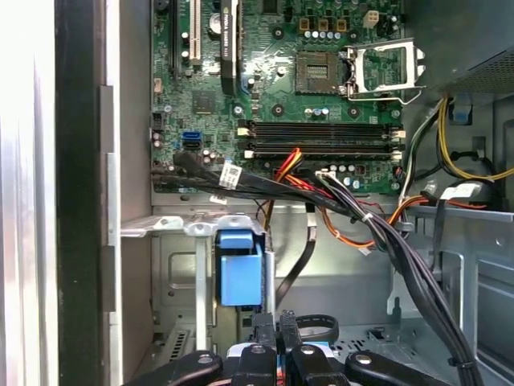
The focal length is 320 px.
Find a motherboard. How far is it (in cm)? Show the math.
Location: (252, 74)
Edges: (152, 97), (381, 97)
Size in pixels = 381 - 152 = 229 px
Actual size ≈ 22.1 cm
Distance = focal length * actual size / size in pixels = 320 * 22.1 / 229 = 30.9 cm
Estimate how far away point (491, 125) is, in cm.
33.6
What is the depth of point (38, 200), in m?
0.14
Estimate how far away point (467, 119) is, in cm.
33.3
